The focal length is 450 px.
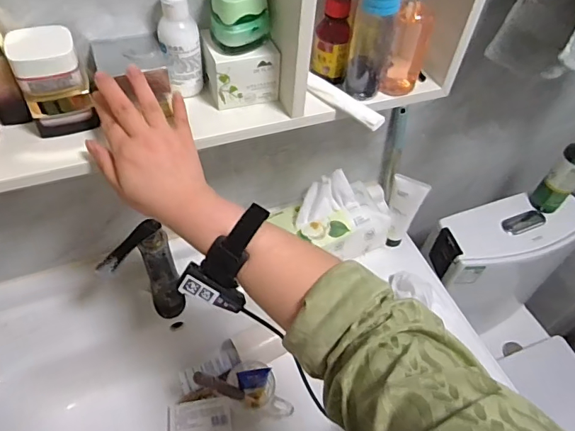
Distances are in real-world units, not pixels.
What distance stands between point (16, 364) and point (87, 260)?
7.19 inches

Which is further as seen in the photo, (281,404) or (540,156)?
(540,156)

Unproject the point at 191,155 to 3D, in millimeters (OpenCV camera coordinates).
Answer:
(-99, -62, 464)

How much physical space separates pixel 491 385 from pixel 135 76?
1.355 feet

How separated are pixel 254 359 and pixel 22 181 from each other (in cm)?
46.7

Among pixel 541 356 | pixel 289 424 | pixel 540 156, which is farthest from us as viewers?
pixel 541 356

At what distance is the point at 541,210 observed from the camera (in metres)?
0.98

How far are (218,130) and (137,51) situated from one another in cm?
12.1

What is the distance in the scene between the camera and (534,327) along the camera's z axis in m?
1.27

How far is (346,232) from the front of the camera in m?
0.75

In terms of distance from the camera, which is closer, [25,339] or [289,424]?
[25,339]

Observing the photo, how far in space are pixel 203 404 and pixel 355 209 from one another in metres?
0.42

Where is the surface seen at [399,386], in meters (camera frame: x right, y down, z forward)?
(0.079, 0.121, 0.317)

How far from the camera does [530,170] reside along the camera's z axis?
1.04m

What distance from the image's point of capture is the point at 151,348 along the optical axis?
2.614ft

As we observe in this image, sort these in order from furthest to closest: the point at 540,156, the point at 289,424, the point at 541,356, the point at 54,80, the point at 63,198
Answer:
the point at 541,356 → the point at 540,156 → the point at 289,424 → the point at 63,198 → the point at 54,80

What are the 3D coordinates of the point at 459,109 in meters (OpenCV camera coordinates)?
(0.340, -0.209, 0.887)

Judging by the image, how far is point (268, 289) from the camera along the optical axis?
424 mm

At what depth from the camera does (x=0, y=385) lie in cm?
65.8

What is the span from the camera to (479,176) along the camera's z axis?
1.01 metres

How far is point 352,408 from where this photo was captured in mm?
354

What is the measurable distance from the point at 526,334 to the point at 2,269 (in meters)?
1.28
